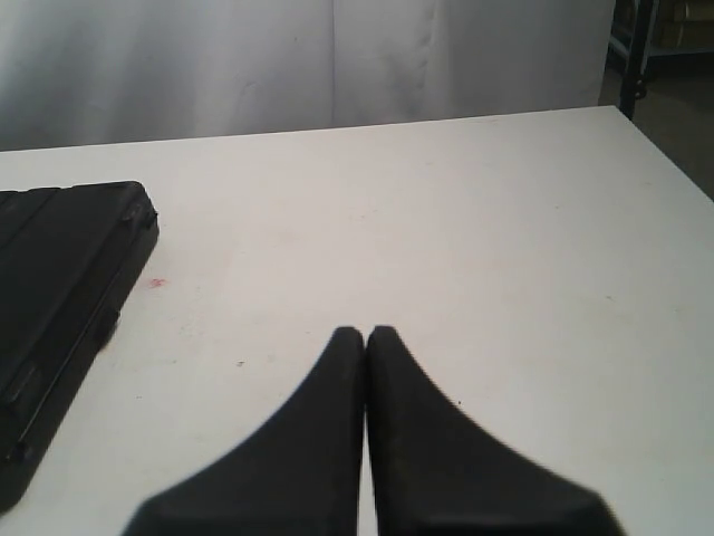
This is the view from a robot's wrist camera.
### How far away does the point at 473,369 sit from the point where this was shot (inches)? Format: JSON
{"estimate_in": 13.7}

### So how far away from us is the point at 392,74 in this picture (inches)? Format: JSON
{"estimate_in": 31.0}

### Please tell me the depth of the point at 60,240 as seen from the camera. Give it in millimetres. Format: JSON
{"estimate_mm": 397}

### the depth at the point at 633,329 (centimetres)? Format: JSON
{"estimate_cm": 36.6}

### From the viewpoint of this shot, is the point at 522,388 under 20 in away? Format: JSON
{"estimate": true}

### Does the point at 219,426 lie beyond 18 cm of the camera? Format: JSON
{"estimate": true}

